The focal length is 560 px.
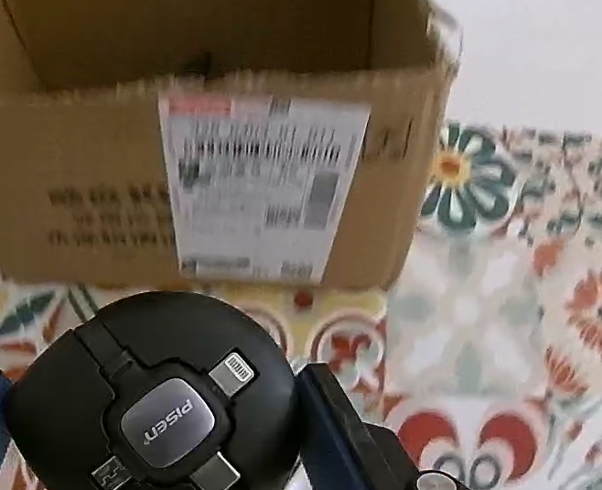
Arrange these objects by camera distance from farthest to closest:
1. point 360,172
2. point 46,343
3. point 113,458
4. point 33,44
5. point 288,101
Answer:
point 33,44 > point 46,343 > point 360,172 > point 288,101 > point 113,458

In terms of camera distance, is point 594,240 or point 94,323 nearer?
point 94,323

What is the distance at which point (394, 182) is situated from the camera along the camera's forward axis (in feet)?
0.754

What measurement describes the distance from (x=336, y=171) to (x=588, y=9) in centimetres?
43.0

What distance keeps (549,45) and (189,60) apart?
315mm

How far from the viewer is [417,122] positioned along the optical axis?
201 millimetres

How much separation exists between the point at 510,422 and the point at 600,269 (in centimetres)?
11.8

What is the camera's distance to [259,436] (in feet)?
0.352

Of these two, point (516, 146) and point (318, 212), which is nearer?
point (318, 212)

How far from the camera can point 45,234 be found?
0.263 meters

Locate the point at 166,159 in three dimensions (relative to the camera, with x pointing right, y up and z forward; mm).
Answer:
(-52, 34, 216)

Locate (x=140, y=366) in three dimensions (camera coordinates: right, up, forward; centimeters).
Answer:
(-3.0, -2.4, 10.4)

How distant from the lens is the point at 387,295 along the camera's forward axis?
31.4 centimetres

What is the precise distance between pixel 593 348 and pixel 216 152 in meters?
0.240

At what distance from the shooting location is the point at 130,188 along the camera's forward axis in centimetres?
23.1

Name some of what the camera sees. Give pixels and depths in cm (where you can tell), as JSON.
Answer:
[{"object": "patterned tablecloth", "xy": [601, 317], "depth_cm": 30.4}, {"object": "round black cable reel", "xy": [153, 431]}]

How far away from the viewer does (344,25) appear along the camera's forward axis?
32.7cm

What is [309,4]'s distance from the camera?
1.031 ft
